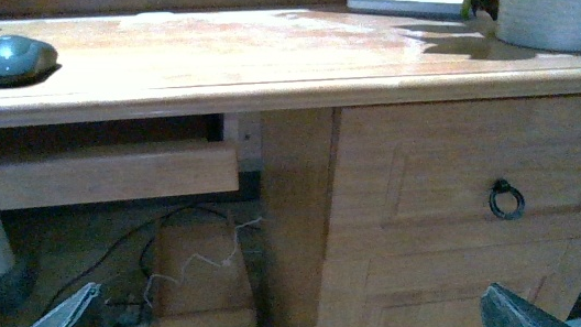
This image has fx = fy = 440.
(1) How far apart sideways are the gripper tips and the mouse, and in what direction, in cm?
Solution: Left: 22.8 cm
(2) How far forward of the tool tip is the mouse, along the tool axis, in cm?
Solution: ~32.5 cm
